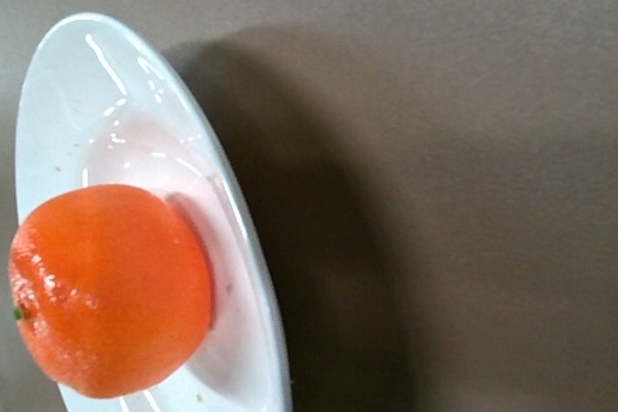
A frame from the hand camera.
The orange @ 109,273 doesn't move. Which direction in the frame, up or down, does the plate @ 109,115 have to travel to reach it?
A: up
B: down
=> B
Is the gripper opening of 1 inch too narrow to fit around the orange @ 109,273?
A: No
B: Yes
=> B
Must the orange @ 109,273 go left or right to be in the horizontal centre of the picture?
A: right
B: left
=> A
